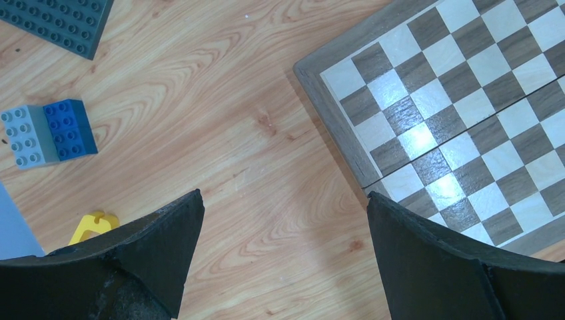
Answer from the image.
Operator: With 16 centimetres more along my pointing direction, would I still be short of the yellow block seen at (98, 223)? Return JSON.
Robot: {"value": false}
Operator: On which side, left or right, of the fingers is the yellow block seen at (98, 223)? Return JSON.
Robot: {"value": "left"}
